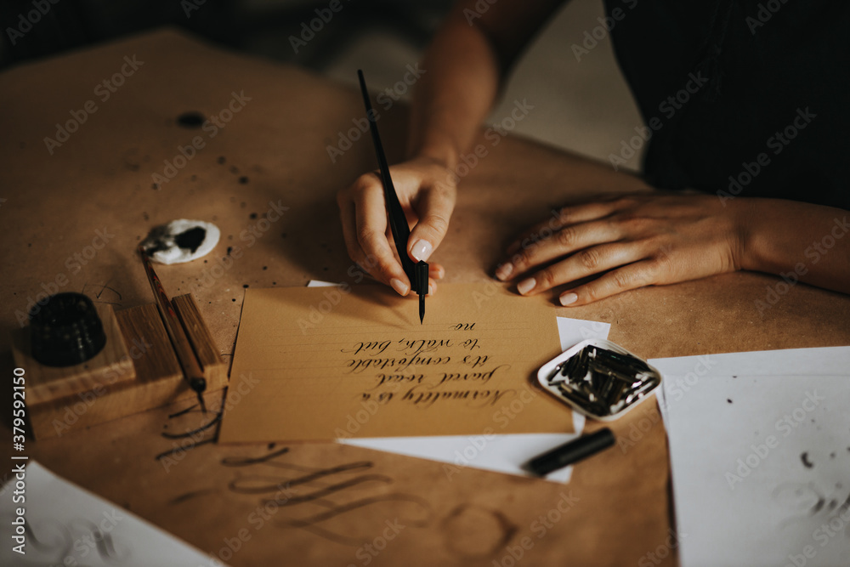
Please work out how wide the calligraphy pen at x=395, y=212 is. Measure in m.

roughly 0.011 meters

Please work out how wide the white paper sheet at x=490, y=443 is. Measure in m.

roughly 0.170 meters

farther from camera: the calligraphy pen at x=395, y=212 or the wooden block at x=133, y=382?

the calligraphy pen

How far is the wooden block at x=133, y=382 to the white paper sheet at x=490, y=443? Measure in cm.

roughly 21.3 centimeters

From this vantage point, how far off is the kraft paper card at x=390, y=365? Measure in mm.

roughly 474 millimeters

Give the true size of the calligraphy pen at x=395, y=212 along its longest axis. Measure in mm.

roughly 183 millimeters

